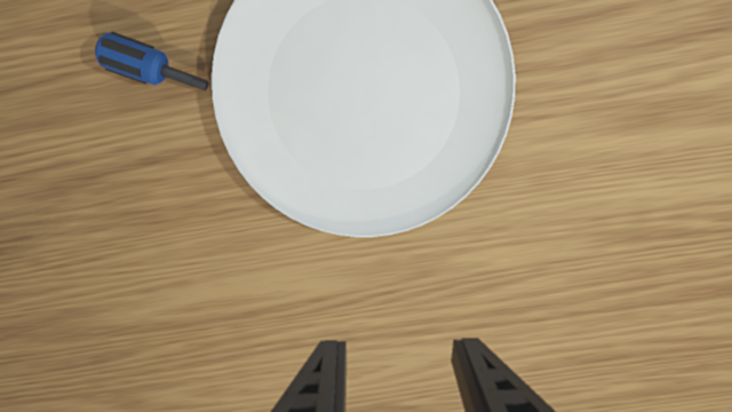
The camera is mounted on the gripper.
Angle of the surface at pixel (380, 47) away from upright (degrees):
90
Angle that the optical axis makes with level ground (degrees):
64
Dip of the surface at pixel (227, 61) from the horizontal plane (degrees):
34
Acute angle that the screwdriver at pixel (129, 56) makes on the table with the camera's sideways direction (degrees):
20
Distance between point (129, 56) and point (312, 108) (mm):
133
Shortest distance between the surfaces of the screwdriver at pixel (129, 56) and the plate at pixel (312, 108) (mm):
7
